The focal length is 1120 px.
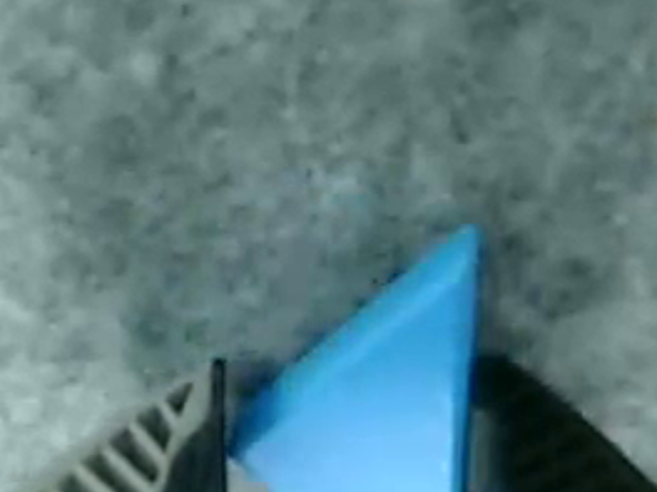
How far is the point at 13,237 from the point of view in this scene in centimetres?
11.1

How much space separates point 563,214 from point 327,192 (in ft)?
0.075

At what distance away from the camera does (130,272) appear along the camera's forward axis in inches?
4.40

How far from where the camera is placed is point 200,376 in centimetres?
11.4

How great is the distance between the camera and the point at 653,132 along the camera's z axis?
0.341ft

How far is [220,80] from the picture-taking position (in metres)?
0.104

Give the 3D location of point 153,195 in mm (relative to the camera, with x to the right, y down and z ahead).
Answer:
(-17, -5, 108)

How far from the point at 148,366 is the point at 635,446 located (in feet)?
0.169

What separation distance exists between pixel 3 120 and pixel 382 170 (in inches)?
1.41

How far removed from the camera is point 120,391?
0.386ft

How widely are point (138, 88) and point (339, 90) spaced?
19mm

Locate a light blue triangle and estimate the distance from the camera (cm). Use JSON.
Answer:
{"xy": [382, 423], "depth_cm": 10.8}

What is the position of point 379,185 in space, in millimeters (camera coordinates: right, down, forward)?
(5, -6, 107)

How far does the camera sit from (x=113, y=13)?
101 millimetres

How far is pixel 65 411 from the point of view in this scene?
11.9cm
